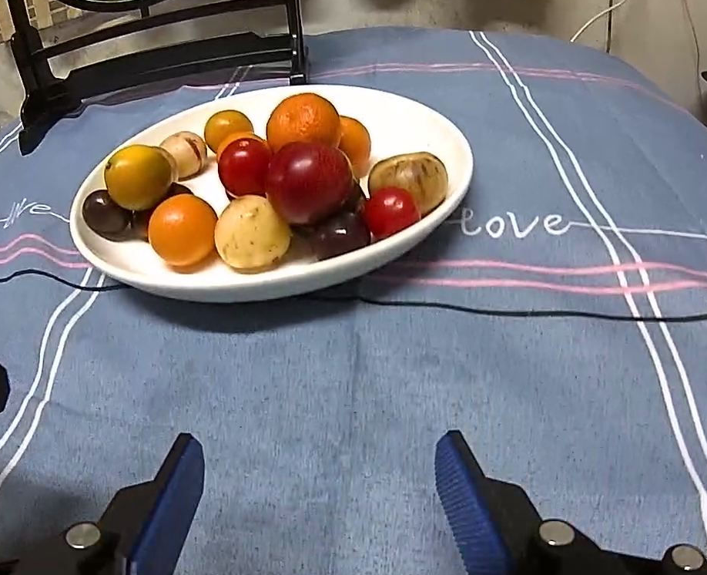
| viewer distance to the spot at pixel (330, 394) | 0.190 m |
| depth at the spot at pixel (59, 383) | 0.201 m |
| the spot at pixel (330, 394) to the spot at pixel (618, 559) dist | 0.136 m |
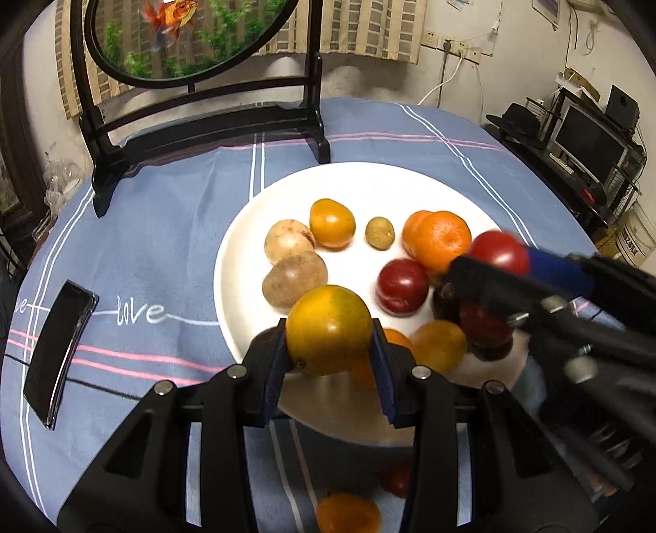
| viewer distance to the spot at pixel (381, 237) | 0.205 m |
| depth at the spot at pixel (531, 184) | 0.329 m |
| the spot at pixel (440, 181) to the spot at pixel (531, 184) dist | 0.225 m |
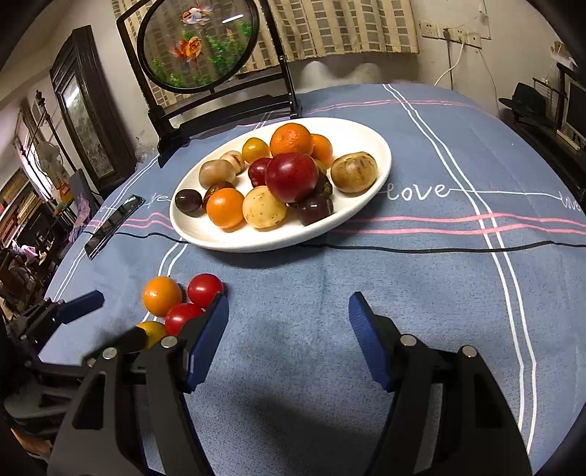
| viewer distance to the spot at pixel (370, 344) | 0.082 m |
| depth at the spot at pixel (328, 381) | 0.111 m |
| the spot at pixel (264, 401) to the spot at pixel (185, 130) dist | 0.579 m |
